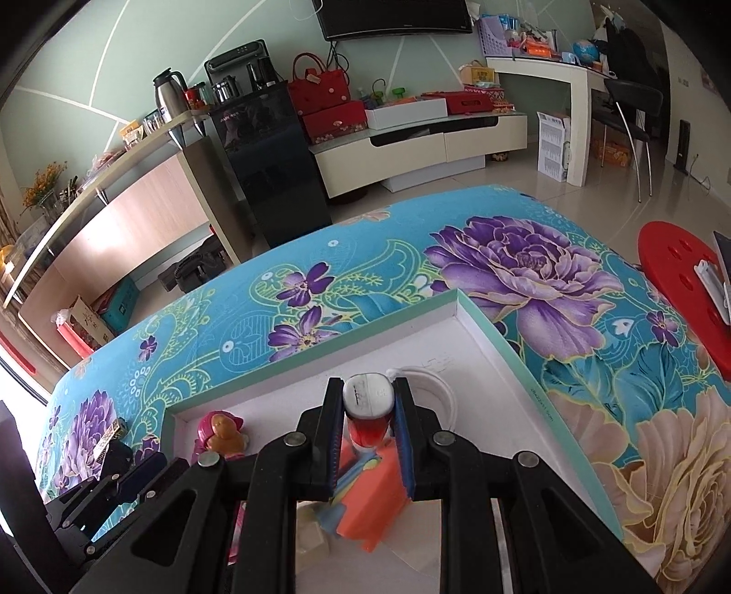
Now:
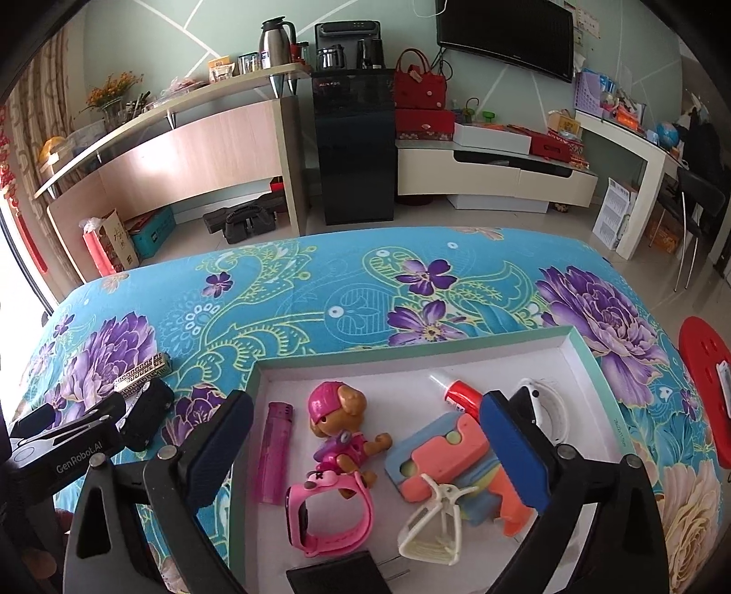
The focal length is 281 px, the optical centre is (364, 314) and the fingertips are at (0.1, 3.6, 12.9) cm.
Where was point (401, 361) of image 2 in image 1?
[276, 378]
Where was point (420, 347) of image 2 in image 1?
[287, 361]
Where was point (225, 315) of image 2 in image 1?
[154, 374]
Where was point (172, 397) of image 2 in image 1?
[130, 452]
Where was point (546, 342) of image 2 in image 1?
[434, 314]
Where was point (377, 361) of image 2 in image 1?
[255, 384]
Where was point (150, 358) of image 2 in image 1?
[111, 425]
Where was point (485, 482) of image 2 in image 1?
[344, 491]
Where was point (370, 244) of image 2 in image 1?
[257, 271]
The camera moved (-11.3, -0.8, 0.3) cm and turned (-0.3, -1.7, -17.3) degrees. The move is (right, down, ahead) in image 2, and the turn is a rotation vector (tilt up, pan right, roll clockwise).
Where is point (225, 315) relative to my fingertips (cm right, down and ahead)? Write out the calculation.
In image 1: (154, 374)
Lens distortion: too large to triangulate
Estimated depth ≈ 27.6 cm
Right of the camera ≈ -14.9 cm
Down from the camera ≈ 0.2 cm
Offset = (right, down, depth) − fingertips = (-14.9, 0.2, 27.6) − (0.1, 3.6, 12.9) = (-15.0, -3.4, 14.7) cm
Between the fingers? no
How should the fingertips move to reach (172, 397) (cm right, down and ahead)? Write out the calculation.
In image 1: (130, 452)
Lens distortion: too large to triangulate
Estimated depth ≈ 20.9 cm
Right of the camera ≈ -17.9 cm
Down from the camera ≈ 7.7 cm
Offset = (right, down, depth) − fingertips = (-17.9, 7.7, 20.9) − (0.1, 3.6, 12.9) = (-18.0, 4.1, 8.0) cm
Between the fingers? no
